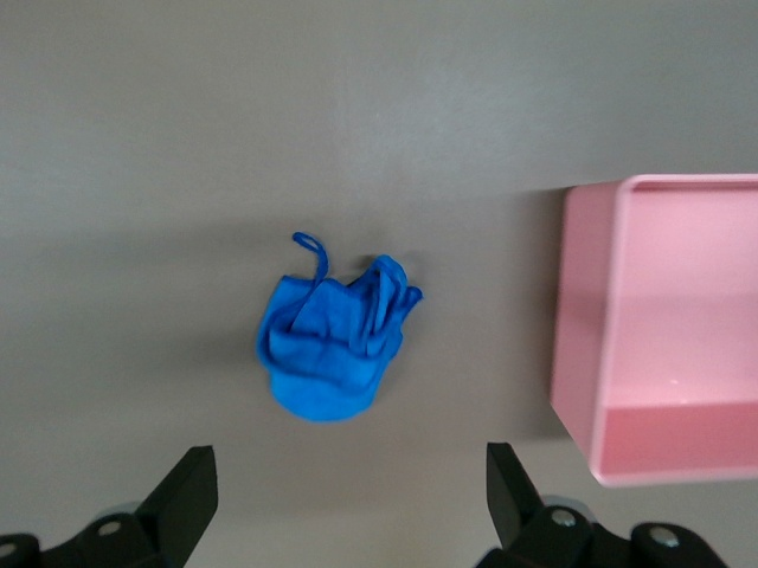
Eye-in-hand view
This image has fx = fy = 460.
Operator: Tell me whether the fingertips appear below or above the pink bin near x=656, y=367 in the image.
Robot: below
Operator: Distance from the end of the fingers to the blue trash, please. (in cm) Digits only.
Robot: 24.2
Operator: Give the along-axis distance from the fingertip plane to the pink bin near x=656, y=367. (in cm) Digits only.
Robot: 27.7
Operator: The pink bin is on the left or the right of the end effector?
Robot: right
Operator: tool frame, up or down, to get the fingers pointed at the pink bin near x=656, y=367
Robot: down
